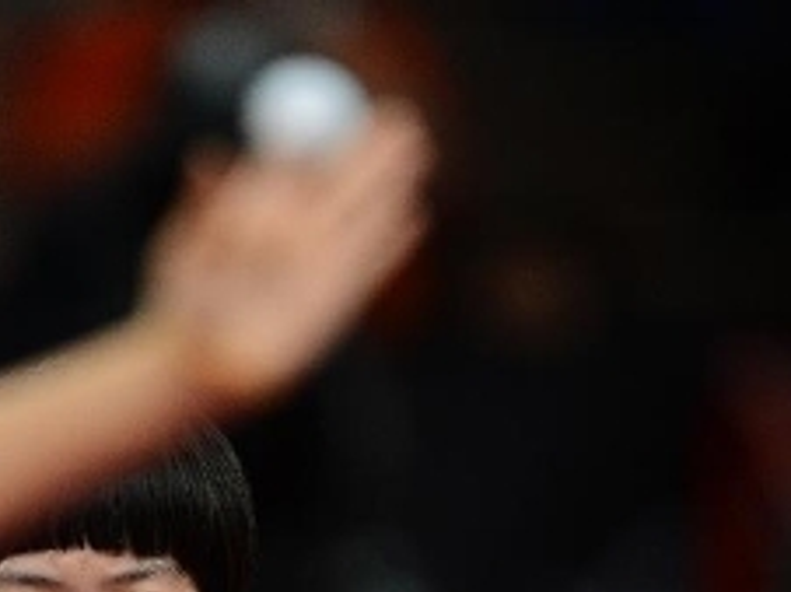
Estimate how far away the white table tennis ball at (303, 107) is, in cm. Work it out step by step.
Edges: (240, 107), (369, 107)
Real size ≈ 14.3 cm
Apparent size = 369 − 240 = 129 px
Focal length ≈ 6490 px
Distance from the camera = focal length × real size ÷ apparent size = 6490 × 14.3 ÷ 129 = 719.4 cm
